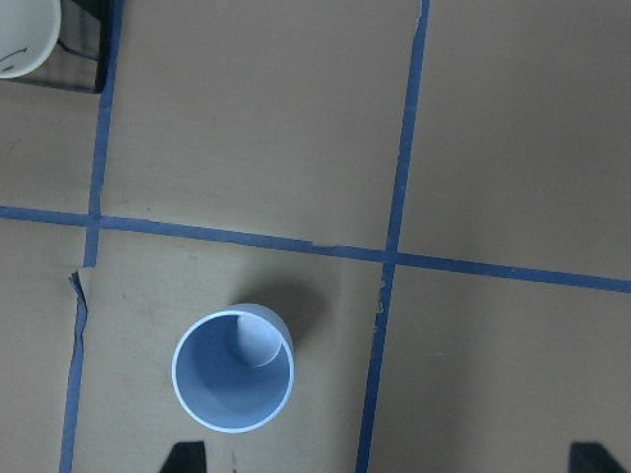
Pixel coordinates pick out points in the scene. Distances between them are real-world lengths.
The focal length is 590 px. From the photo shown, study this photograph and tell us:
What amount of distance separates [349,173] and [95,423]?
29.0cm

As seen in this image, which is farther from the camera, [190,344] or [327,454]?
[327,454]

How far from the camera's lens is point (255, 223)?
482 millimetres

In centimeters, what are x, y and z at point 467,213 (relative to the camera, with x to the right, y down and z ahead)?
(12.4, -1.9, 48.0)

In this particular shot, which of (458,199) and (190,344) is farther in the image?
(458,199)

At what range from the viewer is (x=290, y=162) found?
480 mm

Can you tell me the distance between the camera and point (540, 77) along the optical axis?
18.69 inches

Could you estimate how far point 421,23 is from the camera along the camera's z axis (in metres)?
0.47

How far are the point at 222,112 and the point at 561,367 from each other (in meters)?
0.35

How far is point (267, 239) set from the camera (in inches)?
18.98

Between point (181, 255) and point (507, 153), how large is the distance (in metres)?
0.28

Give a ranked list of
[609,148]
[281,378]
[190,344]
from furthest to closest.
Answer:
[609,148] → [281,378] → [190,344]

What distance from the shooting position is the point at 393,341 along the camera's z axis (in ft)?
1.59

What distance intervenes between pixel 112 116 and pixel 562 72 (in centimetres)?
36.2

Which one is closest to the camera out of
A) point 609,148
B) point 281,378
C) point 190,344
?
point 190,344

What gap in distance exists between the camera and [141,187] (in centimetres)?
48.2

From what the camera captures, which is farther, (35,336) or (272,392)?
(35,336)

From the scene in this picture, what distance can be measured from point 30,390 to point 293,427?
0.705ft

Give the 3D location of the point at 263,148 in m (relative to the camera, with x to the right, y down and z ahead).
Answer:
(-0.042, -0.071, 0.480)

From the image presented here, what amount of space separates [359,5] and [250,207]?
0.18m

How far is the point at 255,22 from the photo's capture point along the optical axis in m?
0.48

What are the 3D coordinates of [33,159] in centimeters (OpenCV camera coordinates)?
(-22.3, -6.1, 48.2)

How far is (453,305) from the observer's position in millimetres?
482
